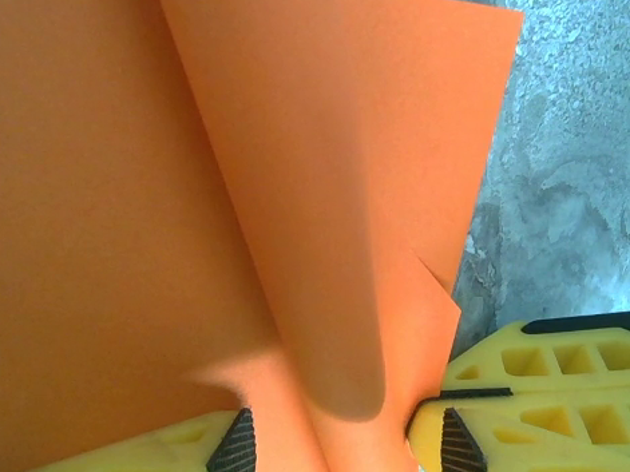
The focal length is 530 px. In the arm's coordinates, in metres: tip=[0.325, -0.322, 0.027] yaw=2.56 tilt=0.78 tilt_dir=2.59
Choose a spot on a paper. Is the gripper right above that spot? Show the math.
Paper: at (306, 186)
Where the gripper would land: (324, 420)
Gap right in the image ≈ -0.003 m
Gap up in the image ≈ 0.047 m
Image right, in the arm's axes = (cos(yaw), sin(yaw)) = (cos(2.56), sin(2.56)) = (-0.836, 0.549)
Image up, in the arm's axes = (-sin(yaw), cos(yaw)) = (-0.549, -0.836)
Move = gap right × image right + gap up × image up = -0.003 × (-0.836, 0.549) + 0.047 × (-0.549, -0.836) = (-0.023, -0.041) m
Goal = tip + move = (0.325, -0.322) + (-0.023, -0.041) = (0.302, -0.363) m
Distance to move = √((-0.023)² + (-0.041)²) = 0.047 m
Lined up (within 0.02 m)? 0.047 ≥ 0.02, so no
